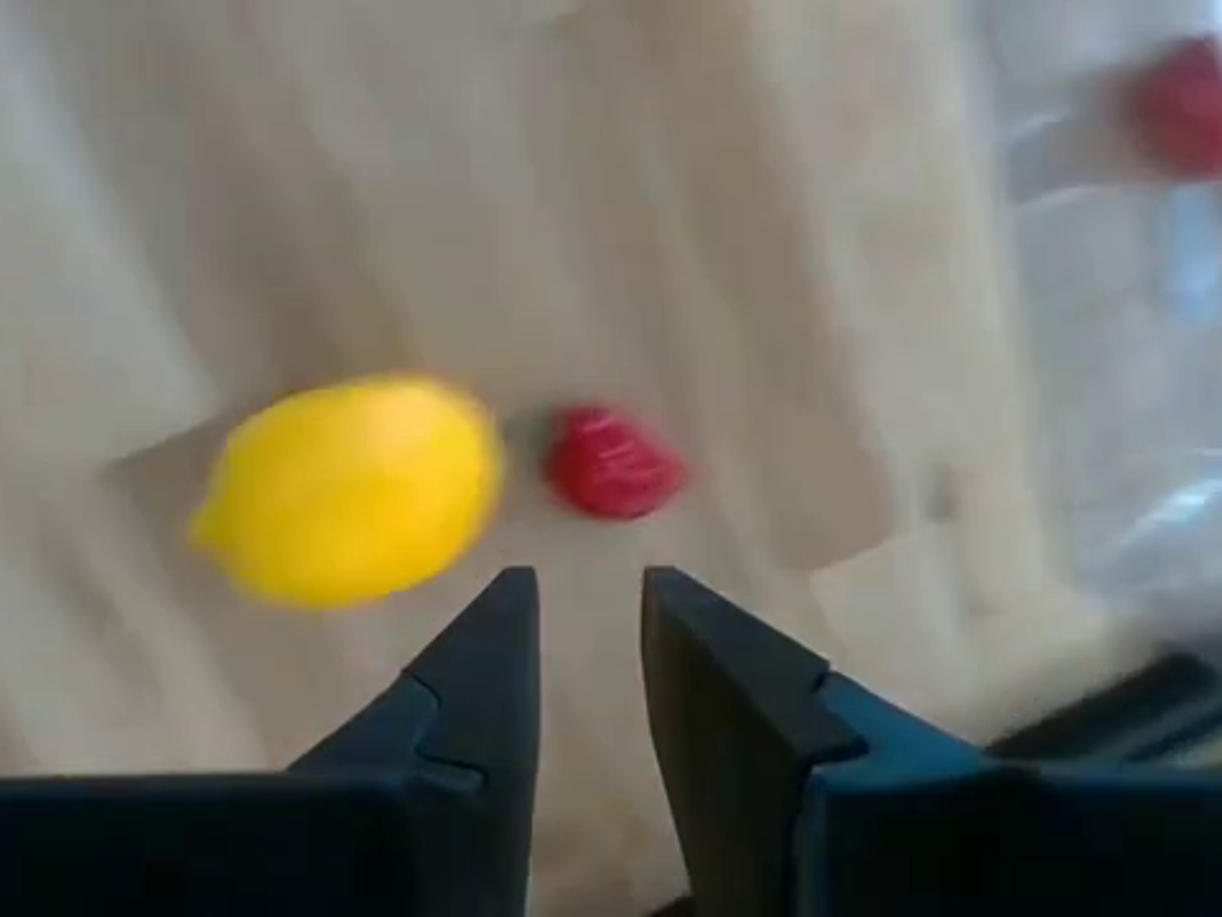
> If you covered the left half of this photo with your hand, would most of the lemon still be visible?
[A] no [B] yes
A
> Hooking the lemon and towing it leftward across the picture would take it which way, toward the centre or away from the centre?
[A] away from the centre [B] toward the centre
A
